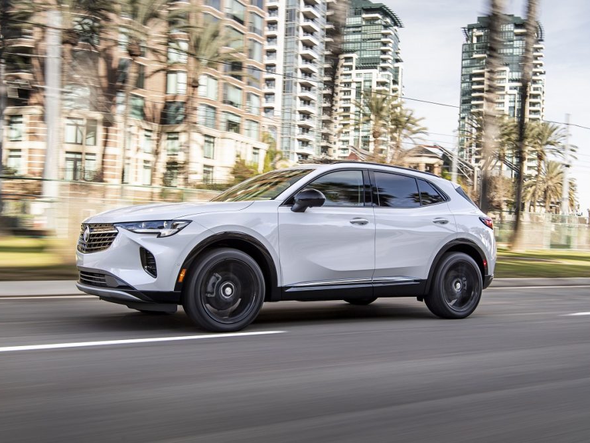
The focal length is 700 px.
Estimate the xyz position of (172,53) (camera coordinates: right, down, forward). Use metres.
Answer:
(-8.15, -11.14, 46.56)

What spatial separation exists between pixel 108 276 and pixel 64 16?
74.3 feet

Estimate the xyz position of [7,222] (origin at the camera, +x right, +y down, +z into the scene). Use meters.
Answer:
(-7.66, 0.02, 18.64)

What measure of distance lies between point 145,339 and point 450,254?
3.69 m

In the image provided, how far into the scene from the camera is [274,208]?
257 inches

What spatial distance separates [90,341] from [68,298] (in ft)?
10.9

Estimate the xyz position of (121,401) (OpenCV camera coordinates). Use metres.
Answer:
(-0.99, 1.03, 4.02)

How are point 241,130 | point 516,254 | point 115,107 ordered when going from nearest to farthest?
1. point 516,254
2. point 115,107
3. point 241,130

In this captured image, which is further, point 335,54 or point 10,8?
point 10,8

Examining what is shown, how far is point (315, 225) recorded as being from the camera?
6.68m

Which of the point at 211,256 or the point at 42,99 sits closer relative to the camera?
the point at 211,256

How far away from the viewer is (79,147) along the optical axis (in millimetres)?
47608

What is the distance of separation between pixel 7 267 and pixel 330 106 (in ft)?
30.3

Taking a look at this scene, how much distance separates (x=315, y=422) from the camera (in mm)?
3801

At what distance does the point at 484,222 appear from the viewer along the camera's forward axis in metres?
8.33

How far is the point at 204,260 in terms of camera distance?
6.02m

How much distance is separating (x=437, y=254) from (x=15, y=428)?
17.0ft

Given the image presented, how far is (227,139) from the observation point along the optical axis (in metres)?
58.6

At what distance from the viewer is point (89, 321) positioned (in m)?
6.78

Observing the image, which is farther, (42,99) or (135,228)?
(42,99)

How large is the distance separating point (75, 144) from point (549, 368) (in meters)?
45.5

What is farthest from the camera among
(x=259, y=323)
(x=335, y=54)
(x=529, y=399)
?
(x=335, y=54)

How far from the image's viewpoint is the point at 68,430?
3.48 meters
